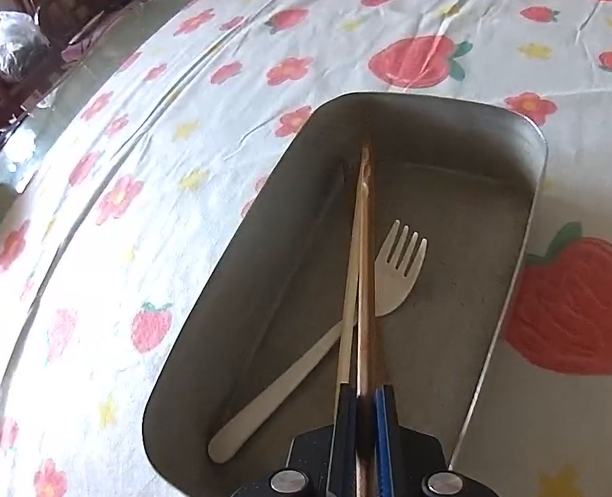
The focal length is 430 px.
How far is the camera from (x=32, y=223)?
16.07 inches

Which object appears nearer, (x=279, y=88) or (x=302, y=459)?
(x=302, y=459)

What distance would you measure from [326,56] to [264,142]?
0.113m

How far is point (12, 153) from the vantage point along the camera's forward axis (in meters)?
0.594

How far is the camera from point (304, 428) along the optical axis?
18.9cm

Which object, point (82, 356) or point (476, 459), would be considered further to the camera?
point (82, 356)

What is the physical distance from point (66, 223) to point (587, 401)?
0.431 meters

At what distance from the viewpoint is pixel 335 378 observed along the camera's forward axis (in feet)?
0.642

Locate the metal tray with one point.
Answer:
(514, 270)

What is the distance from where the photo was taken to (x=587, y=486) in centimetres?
12.8

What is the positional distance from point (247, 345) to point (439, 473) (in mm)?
151

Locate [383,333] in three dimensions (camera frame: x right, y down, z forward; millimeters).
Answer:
(37, 41, 200)

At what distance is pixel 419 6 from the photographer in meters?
0.364

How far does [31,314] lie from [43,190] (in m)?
0.183

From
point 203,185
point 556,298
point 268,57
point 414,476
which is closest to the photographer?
point 414,476

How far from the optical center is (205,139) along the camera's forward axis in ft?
1.139

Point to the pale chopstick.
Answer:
(349, 305)

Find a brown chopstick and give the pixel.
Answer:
(365,270)

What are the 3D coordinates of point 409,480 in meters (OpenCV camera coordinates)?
(0.020, 0.048, 0.077)

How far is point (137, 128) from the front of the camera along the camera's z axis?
41.3 centimetres
